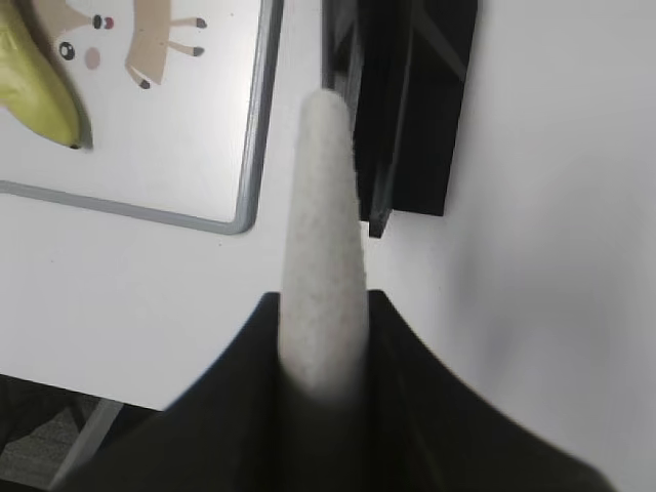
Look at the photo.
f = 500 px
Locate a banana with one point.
[36, 93]
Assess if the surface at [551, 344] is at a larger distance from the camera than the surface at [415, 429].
yes
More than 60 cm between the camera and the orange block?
not in the image
